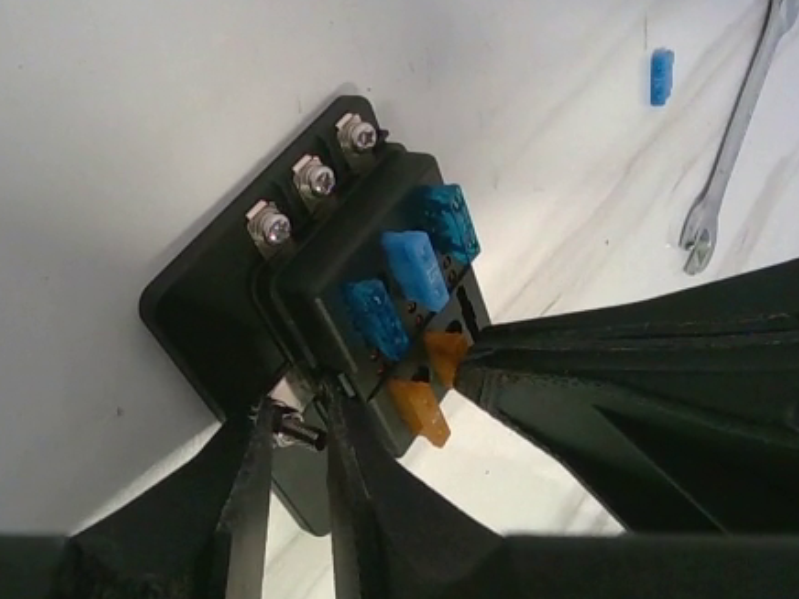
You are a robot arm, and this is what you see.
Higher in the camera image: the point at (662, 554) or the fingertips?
In the camera image, the fingertips appear higher than the point at (662, 554).
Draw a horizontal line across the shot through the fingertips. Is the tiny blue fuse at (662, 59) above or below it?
In the shot, the tiny blue fuse at (662, 59) is above the fingertips.
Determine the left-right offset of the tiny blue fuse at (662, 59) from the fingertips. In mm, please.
It comes to 139 millimetres to the right.
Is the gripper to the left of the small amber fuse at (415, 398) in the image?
Yes.
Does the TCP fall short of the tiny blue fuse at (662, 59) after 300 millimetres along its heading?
No.
